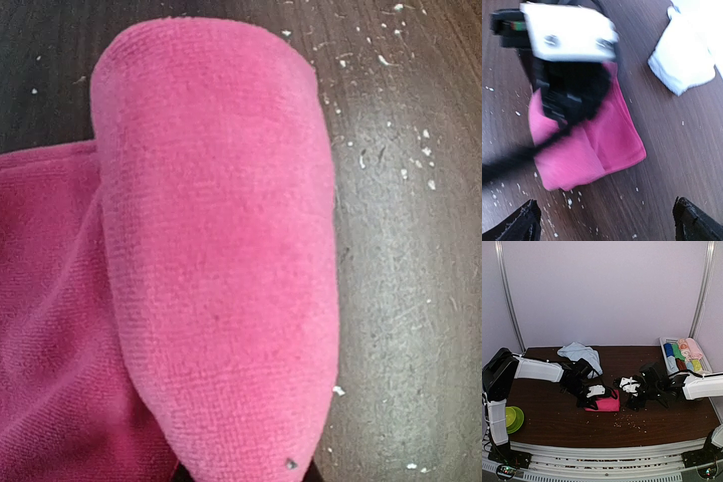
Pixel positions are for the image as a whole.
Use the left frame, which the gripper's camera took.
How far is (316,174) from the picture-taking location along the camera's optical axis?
6.5cm

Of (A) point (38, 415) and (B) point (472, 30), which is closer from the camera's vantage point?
(A) point (38, 415)

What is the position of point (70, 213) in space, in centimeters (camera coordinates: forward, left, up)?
(10.3, 5.7, 1.0)

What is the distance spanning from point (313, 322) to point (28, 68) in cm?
17.1

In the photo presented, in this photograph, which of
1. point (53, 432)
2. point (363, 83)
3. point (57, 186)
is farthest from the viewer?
point (363, 83)

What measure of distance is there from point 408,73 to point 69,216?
154 millimetres

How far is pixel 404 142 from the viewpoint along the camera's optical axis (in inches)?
4.90

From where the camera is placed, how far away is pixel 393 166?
0.122 m

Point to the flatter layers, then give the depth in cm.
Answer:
[24, 301], 9.8 cm

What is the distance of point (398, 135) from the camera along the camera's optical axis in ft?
0.409

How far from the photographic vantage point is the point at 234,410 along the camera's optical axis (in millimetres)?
53

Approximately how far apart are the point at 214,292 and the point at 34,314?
0.252ft

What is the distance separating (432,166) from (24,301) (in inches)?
6.45

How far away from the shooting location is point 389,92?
0.128 m

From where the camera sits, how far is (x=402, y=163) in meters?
0.123

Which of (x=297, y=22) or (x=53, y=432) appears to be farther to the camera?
(x=297, y=22)

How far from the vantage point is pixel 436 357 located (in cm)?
11.0

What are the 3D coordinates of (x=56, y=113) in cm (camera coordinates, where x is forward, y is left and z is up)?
(12.6, 8.0, 5.6)
